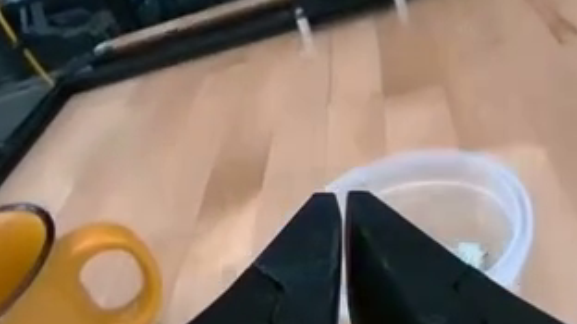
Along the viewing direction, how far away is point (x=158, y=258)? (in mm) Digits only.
413
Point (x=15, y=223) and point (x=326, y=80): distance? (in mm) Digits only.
310
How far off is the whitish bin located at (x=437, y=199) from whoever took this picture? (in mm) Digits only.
315
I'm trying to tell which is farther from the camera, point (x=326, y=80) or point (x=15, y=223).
point (x=326, y=80)
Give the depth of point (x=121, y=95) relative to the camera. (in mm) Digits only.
694
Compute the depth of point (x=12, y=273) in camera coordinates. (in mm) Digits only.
331
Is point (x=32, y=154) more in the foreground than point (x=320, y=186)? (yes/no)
No
